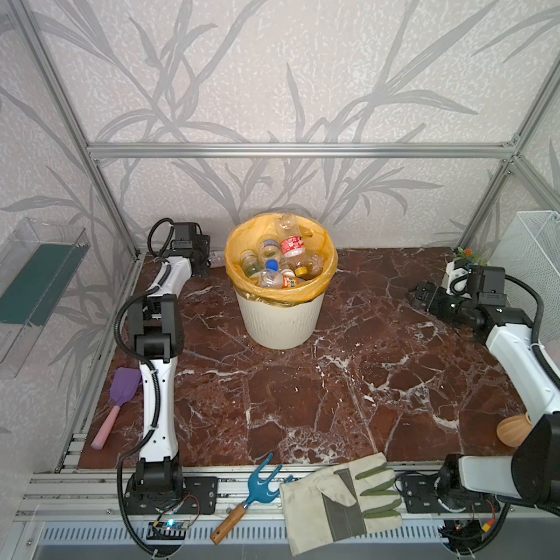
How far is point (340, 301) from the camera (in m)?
1.091
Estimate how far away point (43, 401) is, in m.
0.815
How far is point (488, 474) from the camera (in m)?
0.566
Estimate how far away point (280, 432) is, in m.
0.841
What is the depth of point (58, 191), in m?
0.878
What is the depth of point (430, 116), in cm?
91.4
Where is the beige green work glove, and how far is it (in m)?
(361, 495), 0.741 m
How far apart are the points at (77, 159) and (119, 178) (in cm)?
12.0
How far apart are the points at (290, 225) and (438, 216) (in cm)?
57.9
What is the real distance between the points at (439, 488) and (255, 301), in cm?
56.0
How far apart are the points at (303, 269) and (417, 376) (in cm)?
43.2
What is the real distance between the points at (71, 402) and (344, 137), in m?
1.035
